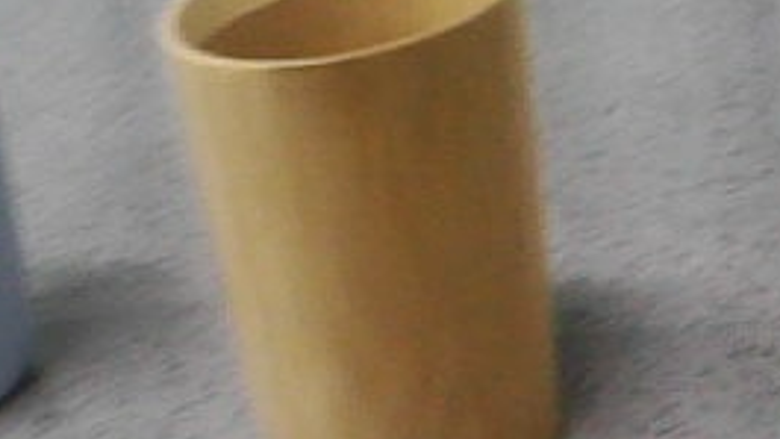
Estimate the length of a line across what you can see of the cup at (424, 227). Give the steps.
Real size: about 7.6 cm
Opposite edges: (215, 249), (543, 216)
Size in pixels = sqrt((543 - 215)^2 + (249 - 216)^2) = 330 px
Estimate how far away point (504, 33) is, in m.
0.32
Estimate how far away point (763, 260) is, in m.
0.45
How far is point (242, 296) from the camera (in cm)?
33.4
